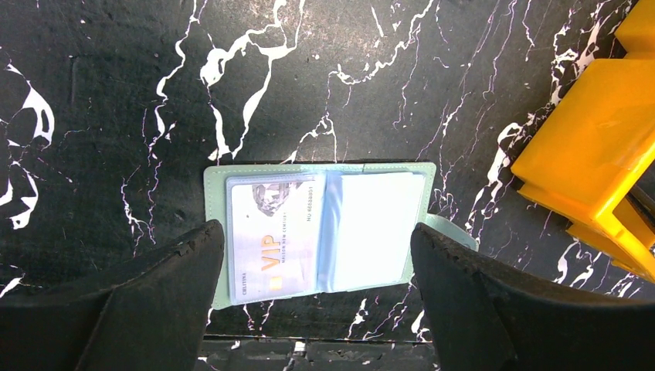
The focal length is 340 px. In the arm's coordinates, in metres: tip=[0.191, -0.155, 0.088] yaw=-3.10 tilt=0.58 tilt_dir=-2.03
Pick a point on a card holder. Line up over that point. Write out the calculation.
Card holder: pixel (224, 177)
Spot straight below the gripper: (286, 180)
Error right in the picture ≈ -0.037 m
Error up in the picture ≈ 0.005 m
Picture right, in the arm's axes = (cos(yaw), sin(yaw)) = (cos(-3.10), sin(-3.10)) = (-0.999, -0.042)
Picture up, in the arm's axes = (-sin(yaw), cos(yaw)) = (0.042, -0.999)
Move = error right × picture right + error up × picture up = -0.037 × (-0.999, -0.042) + 0.005 × (0.042, -0.999) = (0.037, -0.003) m
New position = tip + move = (0.191, -0.155) + (0.037, -0.003) = (0.228, -0.158) m
Length of the move = √(0.037² + (-0.003)²) = 0.037 m
Lined up to begin with (within 0.02 m)? 0.037 ≥ 0.02, so no
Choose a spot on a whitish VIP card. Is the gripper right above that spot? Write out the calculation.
Whitish VIP card: pixel (276, 204)
Spot straight below the gripper: (286, 180)
Error right in the picture ≈ -0.008 m
Error up in the picture ≈ -0.015 m
Picture right, in the arm's axes = (cos(yaw), sin(yaw)) = (cos(-3.10), sin(-3.10)) = (-0.999, -0.042)
Picture up, in the arm's axes = (-sin(yaw), cos(yaw)) = (0.042, -0.999)
Move = error right × picture right + error up × picture up = -0.008 × (-0.999, -0.042) + (-0.015) × (0.042, -0.999) = (0.007, 0.015) m
New position = tip + move = (0.191, -0.155) + (0.007, 0.015) = (0.198, -0.140) m
Length of the move = √(0.007² + 0.015²) = 0.017 m
Lined up (within 0.02 m)? 0.017 < 0.02, so yes
